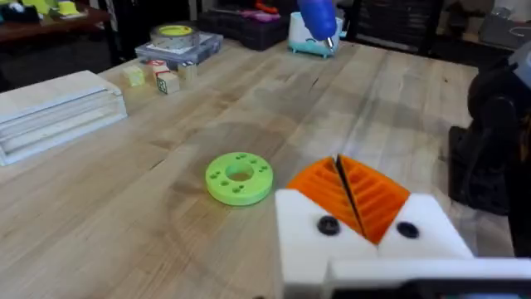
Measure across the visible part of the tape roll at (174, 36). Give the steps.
Real size ≈ 10.7 cm
Edges: (151, 36), (198, 36)
Size in the image = 198 − 151 = 47 px
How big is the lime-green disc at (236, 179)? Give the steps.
Real size ≈ 8.5 cm
Edges: (206, 179), (272, 179)
Size in the image = 272 − 206 = 66 px
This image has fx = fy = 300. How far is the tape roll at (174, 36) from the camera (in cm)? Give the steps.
Distance from the camera = focal length × real size ÷ size in the image = 300 × 10.7 ÷ 47 = 68.3 cm
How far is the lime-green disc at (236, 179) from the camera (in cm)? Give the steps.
Distance from the camera = focal length × real size ÷ size in the image = 300 × 8.5 ÷ 66 = 38.6 cm
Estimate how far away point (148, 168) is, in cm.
42.1
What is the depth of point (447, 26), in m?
1.788
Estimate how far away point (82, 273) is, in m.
0.295
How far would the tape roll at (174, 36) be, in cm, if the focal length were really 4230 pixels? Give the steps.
Distance from the camera = focal length × real size ÷ size in the image = 4230 × 10.7 ÷ 47 = 963.0 cm
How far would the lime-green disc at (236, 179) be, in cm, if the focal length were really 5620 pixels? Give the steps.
Distance from the camera = focal length × real size ÷ size in the image = 5620 × 8.5 ÷ 66 = 723.8 cm
